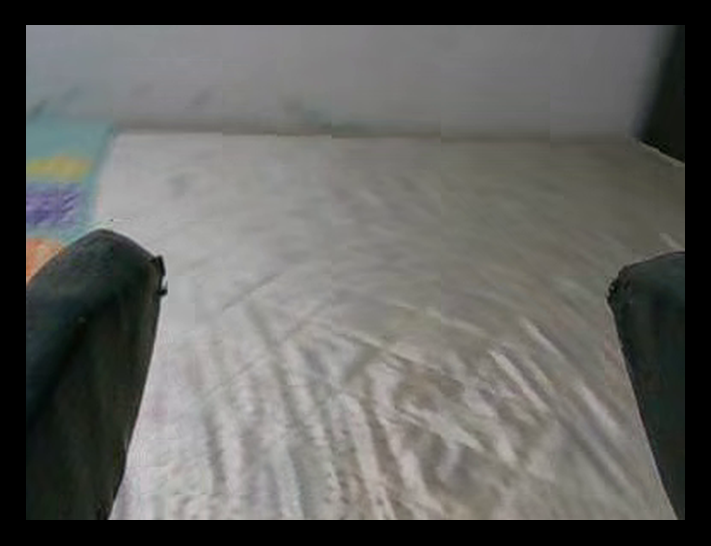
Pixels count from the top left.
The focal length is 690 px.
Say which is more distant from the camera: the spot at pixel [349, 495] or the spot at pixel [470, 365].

The spot at pixel [470, 365], it's more distant.

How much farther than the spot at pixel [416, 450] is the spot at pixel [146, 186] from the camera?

That's about 460 millimeters.

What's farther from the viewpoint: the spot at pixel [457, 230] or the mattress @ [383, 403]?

Farther: the spot at pixel [457, 230]

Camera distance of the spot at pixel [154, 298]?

Looks like 101 millimeters.

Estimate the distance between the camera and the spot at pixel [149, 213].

The spot at pixel [149, 213] sits about 1001 millimeters away.

